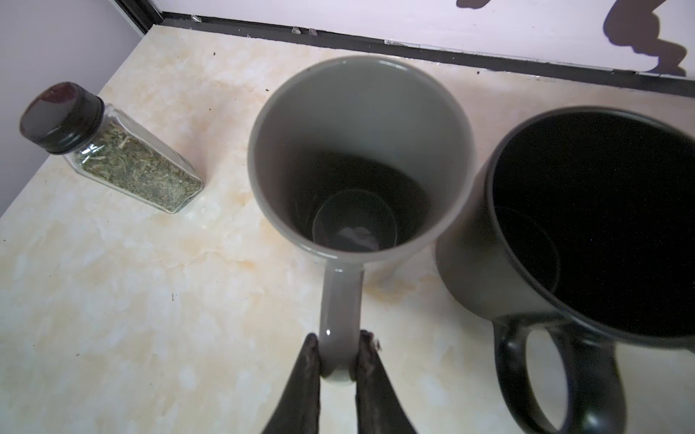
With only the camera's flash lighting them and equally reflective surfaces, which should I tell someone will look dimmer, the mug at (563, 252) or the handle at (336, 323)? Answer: the mug
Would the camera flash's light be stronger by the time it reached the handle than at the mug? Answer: yes
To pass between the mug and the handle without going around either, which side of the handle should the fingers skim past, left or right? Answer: right
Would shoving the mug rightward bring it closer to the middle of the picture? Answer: no
